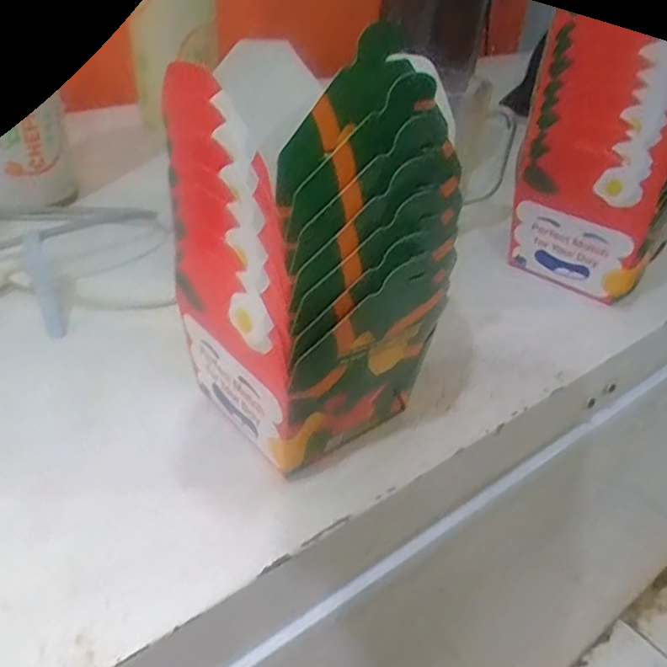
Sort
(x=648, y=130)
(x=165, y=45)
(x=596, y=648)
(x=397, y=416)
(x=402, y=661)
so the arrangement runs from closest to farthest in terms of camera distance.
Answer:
(x=397, y=416) < (x=648, y=130) < (x=165, y=45) < (x=402, y=661) < (x=596, y=648)

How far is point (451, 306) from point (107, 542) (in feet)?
0.956

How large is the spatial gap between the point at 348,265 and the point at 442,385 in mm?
168

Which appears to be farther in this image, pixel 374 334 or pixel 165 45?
pixel 165 45

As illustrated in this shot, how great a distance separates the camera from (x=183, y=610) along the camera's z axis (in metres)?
0.278

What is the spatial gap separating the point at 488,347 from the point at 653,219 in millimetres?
151

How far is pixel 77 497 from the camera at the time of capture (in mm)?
321

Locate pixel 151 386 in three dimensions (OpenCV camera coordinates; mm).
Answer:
(-108, 32, 382)

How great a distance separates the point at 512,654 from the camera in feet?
3.539

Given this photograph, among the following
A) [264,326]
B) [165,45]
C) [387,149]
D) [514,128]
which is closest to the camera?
[387,149]

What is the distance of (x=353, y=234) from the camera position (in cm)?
26.1

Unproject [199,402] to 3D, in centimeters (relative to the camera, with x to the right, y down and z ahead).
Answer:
(-7.8, 4.0, 37.5)

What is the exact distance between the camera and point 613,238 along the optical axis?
47.9 centimetres

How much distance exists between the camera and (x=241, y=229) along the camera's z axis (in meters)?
0.266

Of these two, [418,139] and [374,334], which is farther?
[374,334]

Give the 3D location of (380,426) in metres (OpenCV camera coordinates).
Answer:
(0.027, 0.053, 0.367)

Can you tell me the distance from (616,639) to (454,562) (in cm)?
35.2

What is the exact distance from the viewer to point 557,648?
1105mm

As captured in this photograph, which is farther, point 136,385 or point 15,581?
point 136,385

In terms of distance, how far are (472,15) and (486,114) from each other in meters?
0.091

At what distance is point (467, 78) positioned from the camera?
22.60 inches

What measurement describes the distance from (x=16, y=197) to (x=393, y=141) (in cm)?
41.2

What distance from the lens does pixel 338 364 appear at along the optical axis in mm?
294
